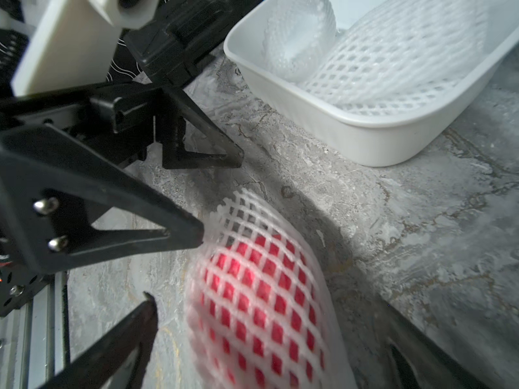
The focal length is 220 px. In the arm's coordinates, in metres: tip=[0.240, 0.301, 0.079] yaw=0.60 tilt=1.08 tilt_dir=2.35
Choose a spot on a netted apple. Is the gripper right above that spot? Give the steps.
Netted apple: pixel (260, 296)
Going straight down, the gripper lands at: (268, 314)
Gap right in the picture ≈ -0.005 m
Gap up in the picture ≈ 0.007 m
Picture right, in the arm's axes = (cos(yaw), sin(yaw)) = (cos(0.60), sin(0.60)) = (0.825, 0.565)
Picture up, in the arm's axes = (-sin(yaw), cos(yaw)) = (-0.565, 0.825)
Move = gap right * picture right + gap up * picture up = -0.005 * (0.825, 0.565) + 0.007 * (-0.565, 0.825) = (-0.008, 0.003) m
Goal = tip + move = (0.240, 0.301) + (-0.008, 0.003) = (0.232, 0.304) m
Distance to move = sqrt((-0.008)^2 + 0.003^2) = 0.009 m
Lined up (within 0.02 m)? 0.009 < 0.02, so yes
